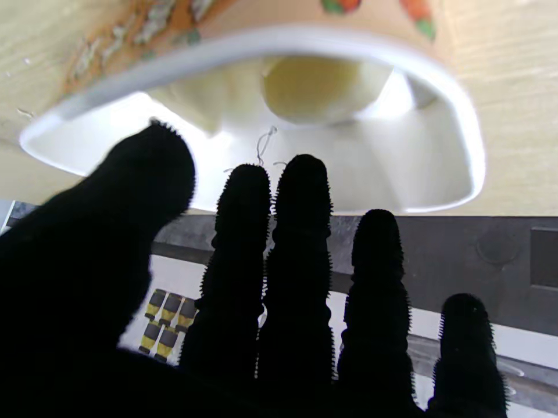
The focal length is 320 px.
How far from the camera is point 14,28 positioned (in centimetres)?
13.0

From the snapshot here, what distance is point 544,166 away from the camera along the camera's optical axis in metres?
0.202

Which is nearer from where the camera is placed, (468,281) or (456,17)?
(456,17)

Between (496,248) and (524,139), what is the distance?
20.3 cm

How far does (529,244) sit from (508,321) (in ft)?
0.262

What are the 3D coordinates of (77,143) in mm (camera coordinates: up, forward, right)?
(31, 148, -97)

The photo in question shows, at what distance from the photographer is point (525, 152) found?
18.9cm

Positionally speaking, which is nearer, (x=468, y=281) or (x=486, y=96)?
(x=486, y=96)

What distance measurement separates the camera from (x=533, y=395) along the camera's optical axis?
28.1 centimetres

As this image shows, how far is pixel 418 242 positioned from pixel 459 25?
303mm

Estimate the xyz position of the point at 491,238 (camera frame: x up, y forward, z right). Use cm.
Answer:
(-3.2, 34.0, 22.2)

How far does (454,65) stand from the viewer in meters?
0.126

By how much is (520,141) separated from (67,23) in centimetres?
22.5

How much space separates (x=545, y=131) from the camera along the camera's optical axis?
0.165 metres

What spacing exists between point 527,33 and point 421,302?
302mm

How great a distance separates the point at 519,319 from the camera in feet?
1.006

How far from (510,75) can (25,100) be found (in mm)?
258

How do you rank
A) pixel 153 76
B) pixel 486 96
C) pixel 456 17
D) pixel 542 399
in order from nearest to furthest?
pixel 153 76
pixel 456 17
pixel 486 96
pixel 542 399

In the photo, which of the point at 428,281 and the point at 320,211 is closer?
the point at 320,211

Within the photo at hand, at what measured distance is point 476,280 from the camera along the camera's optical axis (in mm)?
334

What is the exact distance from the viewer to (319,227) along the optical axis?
12.2cm

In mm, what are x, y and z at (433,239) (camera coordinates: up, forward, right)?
(-35, 367, 175)

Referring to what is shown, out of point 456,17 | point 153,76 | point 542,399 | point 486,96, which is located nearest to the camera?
point 153,76
